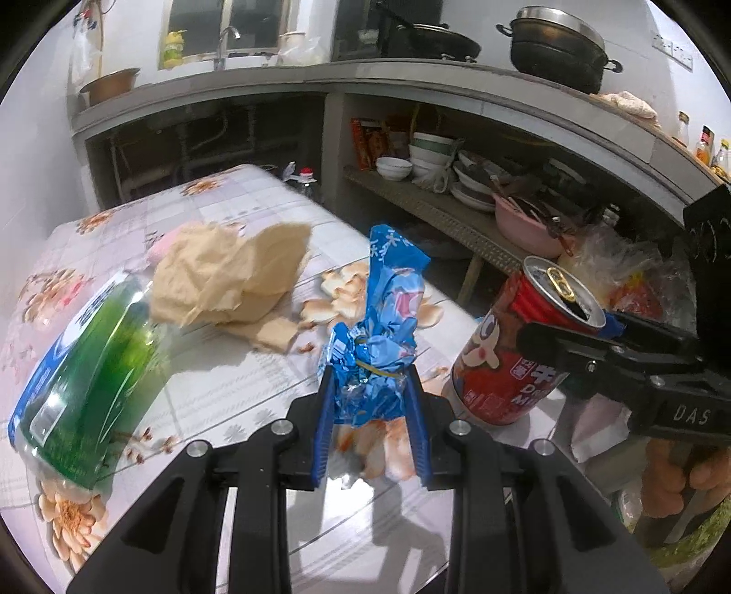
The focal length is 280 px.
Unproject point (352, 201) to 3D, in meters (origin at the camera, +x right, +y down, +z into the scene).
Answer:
(-0.051, -0.440, 1.108)

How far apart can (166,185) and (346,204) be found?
3.061ft

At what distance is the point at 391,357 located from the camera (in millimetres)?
111

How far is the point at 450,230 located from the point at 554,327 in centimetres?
68.8

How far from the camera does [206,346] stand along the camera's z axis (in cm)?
20.3

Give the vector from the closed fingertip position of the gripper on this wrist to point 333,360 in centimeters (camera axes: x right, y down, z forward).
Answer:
(-1.3, -1.3, -1.6)

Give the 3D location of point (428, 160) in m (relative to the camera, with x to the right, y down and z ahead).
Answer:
(0.209, -0.488, 0.826)

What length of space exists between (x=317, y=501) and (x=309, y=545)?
29 mm

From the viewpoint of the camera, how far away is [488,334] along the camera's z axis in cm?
14.0

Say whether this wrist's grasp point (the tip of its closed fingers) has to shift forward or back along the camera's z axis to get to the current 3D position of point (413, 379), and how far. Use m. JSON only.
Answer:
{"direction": "back", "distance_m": 0.025}

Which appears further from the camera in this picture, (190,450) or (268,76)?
(268,76)

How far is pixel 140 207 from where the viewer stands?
0.41 m

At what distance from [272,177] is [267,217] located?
20.8cm

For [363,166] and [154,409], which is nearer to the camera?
[154,409]

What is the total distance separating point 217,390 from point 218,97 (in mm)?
1067

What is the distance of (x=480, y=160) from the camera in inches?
29.45

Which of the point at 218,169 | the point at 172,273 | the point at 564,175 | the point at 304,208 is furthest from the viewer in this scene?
the point at 218,169

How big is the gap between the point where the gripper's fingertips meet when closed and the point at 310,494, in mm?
80

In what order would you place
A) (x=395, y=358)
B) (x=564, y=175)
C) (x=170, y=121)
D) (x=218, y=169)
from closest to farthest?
(x=395, y=358), (x=564, y=175), (x=170, y=121), (x=218, y=169)

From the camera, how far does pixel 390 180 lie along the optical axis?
0.88 m

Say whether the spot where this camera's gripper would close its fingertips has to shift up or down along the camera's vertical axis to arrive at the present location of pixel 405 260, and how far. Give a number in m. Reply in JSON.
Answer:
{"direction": "up", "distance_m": 0.058}

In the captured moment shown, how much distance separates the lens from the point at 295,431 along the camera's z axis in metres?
0.08

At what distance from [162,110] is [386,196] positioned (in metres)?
0.90

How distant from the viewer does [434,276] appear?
108.3 centimetres

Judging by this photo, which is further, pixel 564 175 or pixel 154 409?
pixel 564 175

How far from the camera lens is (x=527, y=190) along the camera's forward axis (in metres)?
0.70

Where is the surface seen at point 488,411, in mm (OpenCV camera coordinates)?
(73, 62, 147)
